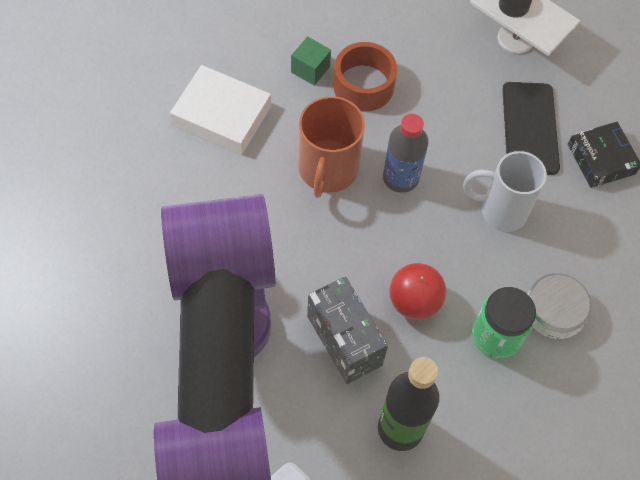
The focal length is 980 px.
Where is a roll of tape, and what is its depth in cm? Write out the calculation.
Pixel: (365, 58)
Edge pixels: (334, 74), (395, 79)
Apparent size = sqrt((395 - 334)**2 + (79 - 74)**2) = 61 px
Real size ~ 9.0 cm
Distance from the camera = focal length * real size / apparent size = 980 * 9.0 / 61 = 144.6 cm
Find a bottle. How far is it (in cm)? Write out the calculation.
Pixel: (409, 406)
Edge pixels: (387, 393), (433, 413)
Apparent size = sqrt((433 - 387)**2 + (413 - 393)**2) = 50 px
Real size ~ 5.7 cm
Distance from the camera = focal length * real size / apparent size = 980 * 5.7 / 50 = 111.7 cm
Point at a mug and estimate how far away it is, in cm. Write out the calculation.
Pixel: (330, 133)
Edge pixels: (329, 192), (332, 96)
Apparent size = sqrt((332 - 329)**2 + (192 - 96)**2) = 96 px
Real size ~ 13.9 cm
Distance from the camera = focal length * real size / apparent size = 980 * 13.9 / 96 = 141.9 cm
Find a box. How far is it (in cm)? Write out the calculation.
Pixel: (604, 154)
Edge pixels: (577, 162), (631, 146)
Apparent size = sqrt((631 - 577)**2 + (162 - 146)**2) = 56 px
Real size ~ 8.2 cm
Distance from the camera = focal length * real size / apparent size = 980 * 8.2 / 56 = 143.5 cm
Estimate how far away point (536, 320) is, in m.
1.29
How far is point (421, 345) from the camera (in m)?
1.30
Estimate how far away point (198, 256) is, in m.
0.81
